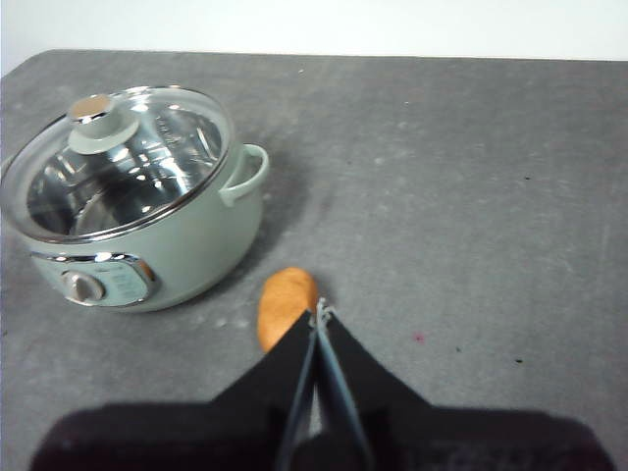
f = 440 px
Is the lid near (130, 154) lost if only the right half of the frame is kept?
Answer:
Yes.
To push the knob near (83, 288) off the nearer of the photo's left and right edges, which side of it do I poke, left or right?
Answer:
Right.
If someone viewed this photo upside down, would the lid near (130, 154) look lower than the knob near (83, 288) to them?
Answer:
Yes.
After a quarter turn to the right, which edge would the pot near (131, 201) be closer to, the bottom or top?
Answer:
Top.
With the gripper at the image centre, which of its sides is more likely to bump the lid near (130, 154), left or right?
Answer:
Left.
